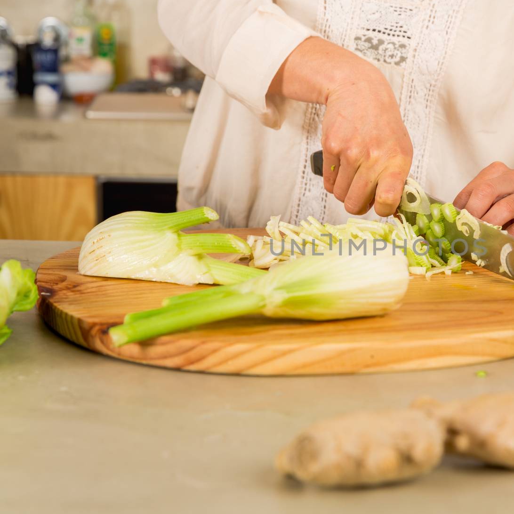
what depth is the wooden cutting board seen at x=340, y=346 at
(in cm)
91.0cm
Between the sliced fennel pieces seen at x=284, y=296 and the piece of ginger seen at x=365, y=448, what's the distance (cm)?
22.1cm
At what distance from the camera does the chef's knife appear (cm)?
110.2cm
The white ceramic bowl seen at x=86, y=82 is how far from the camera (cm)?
232.0cm
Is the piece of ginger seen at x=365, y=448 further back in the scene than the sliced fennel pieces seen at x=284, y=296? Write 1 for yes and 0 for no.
0
